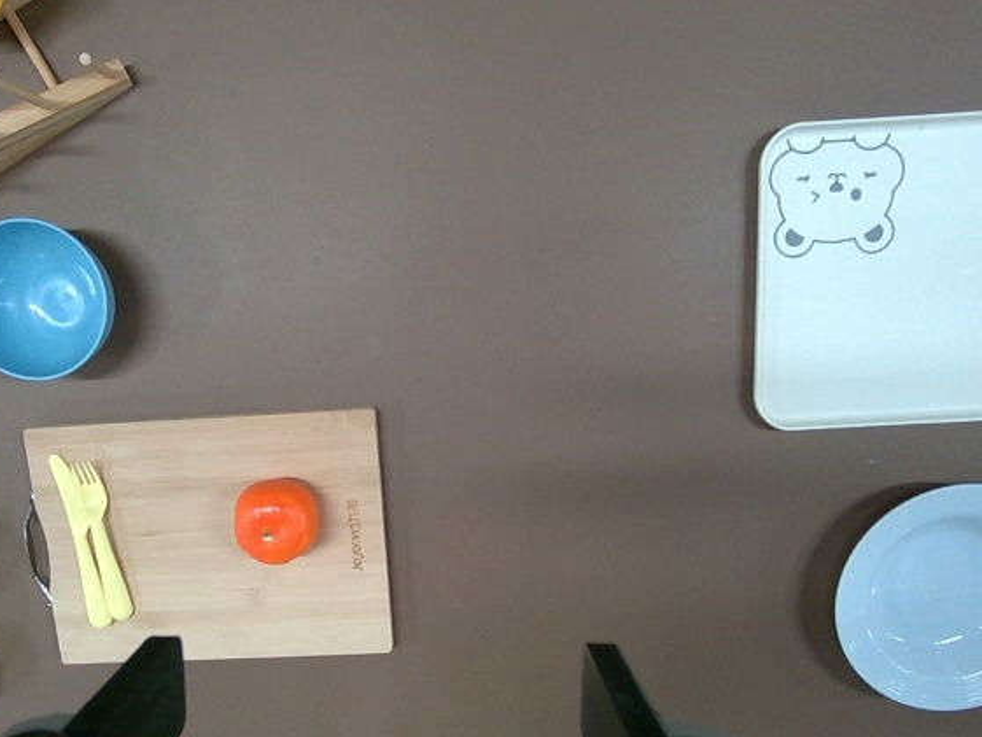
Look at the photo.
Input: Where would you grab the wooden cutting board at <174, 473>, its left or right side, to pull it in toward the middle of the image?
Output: right
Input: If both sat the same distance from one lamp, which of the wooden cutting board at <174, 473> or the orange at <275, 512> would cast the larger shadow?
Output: the wooden cutting board
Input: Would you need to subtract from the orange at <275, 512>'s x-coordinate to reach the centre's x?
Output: no
